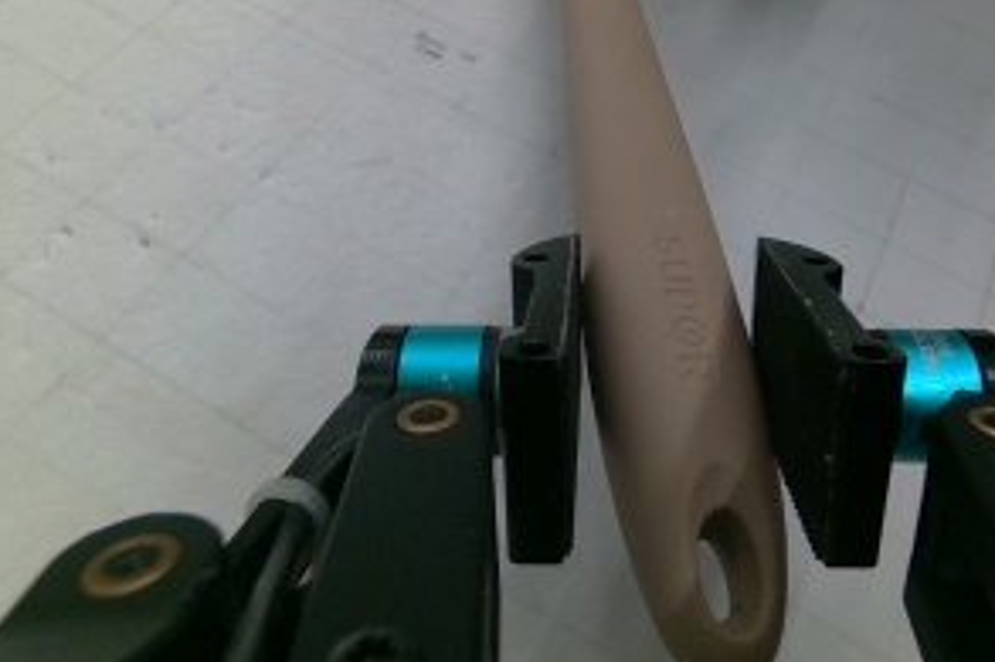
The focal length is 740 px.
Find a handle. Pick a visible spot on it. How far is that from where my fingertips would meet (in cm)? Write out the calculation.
Where the fingertips would meet: pixel (660, 313), depth ≈ 11.4 cm
Handle: pixel (670, 358), depth ≈ 8.2 cm
Forward = object depth - fingertip depth = 8.2 - 11.4 = -3.2 cm
Right of the fingertips ≈ -0.1 cm
Down from the fingertips ≈ 0.3 cm
Straight-line distance = sqrt(forward^2 + right^2 + down^2) = sqrt((-3.2)^2 + (-0.1)^2 + 0.3^2) = 3.2 cm
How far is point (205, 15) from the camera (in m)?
0.168
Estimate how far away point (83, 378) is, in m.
0.125
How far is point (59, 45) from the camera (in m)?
0.159
